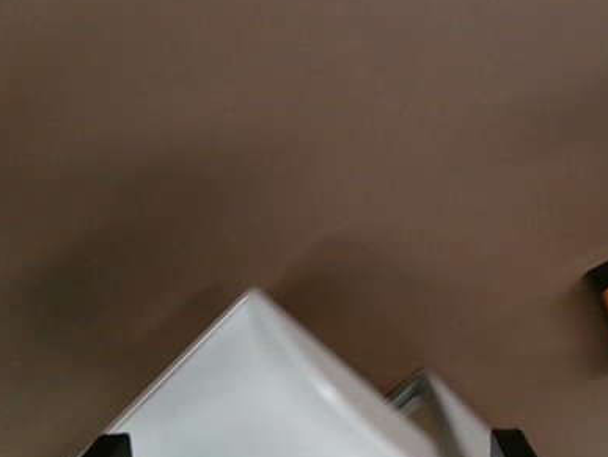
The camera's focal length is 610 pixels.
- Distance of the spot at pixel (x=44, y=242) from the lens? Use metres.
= 0.429
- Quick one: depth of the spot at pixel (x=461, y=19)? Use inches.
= 15.2
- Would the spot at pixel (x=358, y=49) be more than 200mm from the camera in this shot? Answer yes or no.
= yes
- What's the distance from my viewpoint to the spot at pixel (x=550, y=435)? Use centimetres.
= 48.1
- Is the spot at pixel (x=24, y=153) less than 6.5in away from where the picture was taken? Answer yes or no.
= no
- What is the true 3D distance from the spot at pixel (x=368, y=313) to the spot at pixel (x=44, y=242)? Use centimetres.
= 23.1
